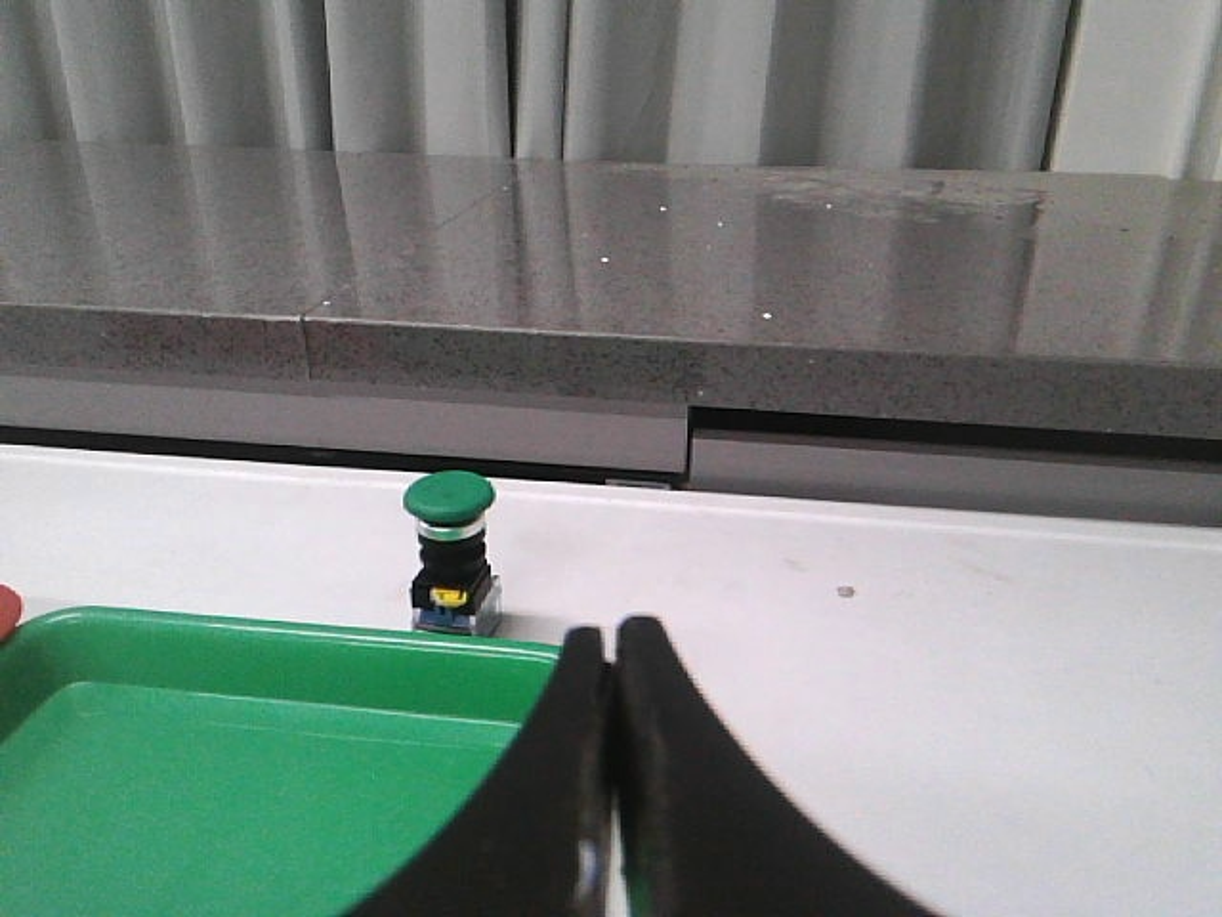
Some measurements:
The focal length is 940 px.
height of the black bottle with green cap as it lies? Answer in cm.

7.8 cm.

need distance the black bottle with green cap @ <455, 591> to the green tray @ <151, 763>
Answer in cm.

12.8 cm.

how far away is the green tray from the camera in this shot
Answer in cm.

35.6 cm.

